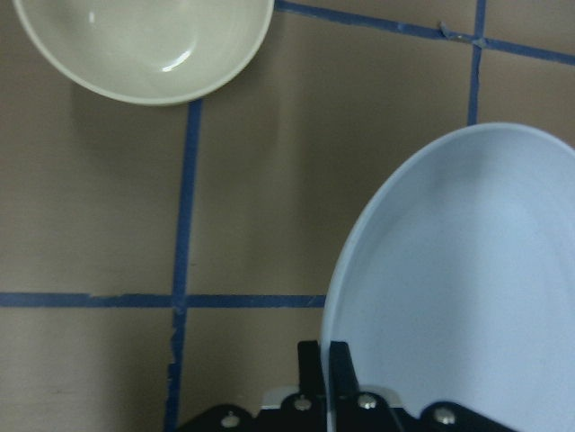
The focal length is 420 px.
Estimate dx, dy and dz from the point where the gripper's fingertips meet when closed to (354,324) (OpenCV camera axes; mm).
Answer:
(18, -7, 36)

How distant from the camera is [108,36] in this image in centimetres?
29.4

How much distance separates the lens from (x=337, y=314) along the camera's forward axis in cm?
18.2

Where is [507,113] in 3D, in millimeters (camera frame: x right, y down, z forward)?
(202, -96, 387)

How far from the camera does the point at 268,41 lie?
0.333 m

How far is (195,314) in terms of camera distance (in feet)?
1.049

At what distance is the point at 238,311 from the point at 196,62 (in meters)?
0.190

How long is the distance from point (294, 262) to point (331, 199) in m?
0.061

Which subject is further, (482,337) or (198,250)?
(198,250)

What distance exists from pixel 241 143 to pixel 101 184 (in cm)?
10.7

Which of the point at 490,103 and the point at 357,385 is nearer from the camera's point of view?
the point at 357,385

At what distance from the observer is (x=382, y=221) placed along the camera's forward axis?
0.642ft

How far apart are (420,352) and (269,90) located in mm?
225

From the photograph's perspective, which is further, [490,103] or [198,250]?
[490,103]

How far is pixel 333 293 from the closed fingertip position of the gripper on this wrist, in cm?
3.0

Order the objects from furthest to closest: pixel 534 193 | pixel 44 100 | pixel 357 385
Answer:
pixel 44 100 > pixel 534 193 > pixel 357 385

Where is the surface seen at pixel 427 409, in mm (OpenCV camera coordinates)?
(36, 50, 109)

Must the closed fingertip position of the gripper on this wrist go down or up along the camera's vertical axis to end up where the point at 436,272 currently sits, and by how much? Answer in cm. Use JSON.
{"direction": "up", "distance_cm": 3.0}

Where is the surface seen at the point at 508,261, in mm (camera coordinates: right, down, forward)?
(115, 23, 219)

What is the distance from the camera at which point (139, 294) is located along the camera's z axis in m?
0.310

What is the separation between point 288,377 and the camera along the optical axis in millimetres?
337

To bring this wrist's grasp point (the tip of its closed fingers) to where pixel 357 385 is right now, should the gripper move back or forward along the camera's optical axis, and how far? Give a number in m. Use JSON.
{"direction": "back", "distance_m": 0.034}

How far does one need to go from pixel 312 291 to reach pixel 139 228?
14.4 centimetres

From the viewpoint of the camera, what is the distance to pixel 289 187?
13.28 inches

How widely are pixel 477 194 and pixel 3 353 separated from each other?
0.323 meters

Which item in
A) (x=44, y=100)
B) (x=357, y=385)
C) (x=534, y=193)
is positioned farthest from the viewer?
(x=44, y=100)

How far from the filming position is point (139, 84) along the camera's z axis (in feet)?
0.944
